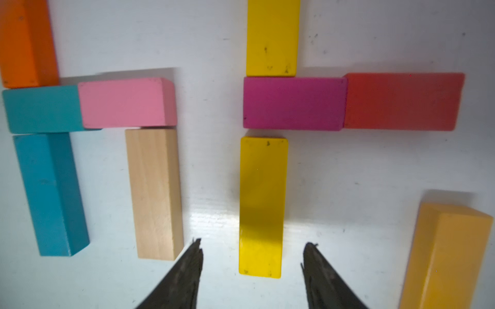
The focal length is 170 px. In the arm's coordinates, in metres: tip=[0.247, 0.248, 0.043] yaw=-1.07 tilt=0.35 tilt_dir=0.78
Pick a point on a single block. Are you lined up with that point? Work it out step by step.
Single block: at (445, 254)
Going straight down, the gripper lands at: (258, 229)
Error right in the image ~ 0.117 m
Error up in the image ~ -0.008 m
Image right, in the arm's axes = (cos(yaw), sin(yaw)) = (cos(-1.07), sin(-1.07)) = (0.480, -0.877)
Image up, in the arm's axes = (-sin(yaw), cos(yaw)) = (0.877, 0.480)
Move = error right * image right + error up * image up = 0.117 * (0.480, -0.877) + (-0.008) * (0.877, 0.480) = (0.049, -0.106) m
Target = tip + move = (0.247, 0.248) + (0.049, -0.106) = (0.296, 0.142) m
Length of the move = sqrt(0.049**2 + (-0.106)**2) = 0.117 m
Lined up (within 0.02 m)? 0.117 >= 0.02, so no
